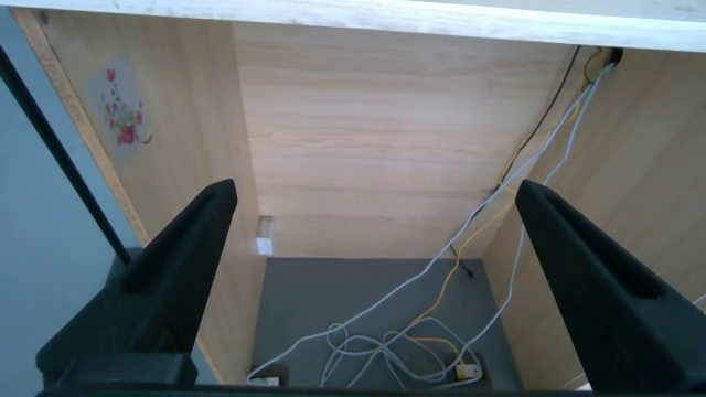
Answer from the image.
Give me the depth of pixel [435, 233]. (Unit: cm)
about 114.1 centimeters
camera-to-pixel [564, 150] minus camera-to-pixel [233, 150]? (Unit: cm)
about 15.0 centimeters
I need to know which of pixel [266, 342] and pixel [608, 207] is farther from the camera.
pixel [266, 342]
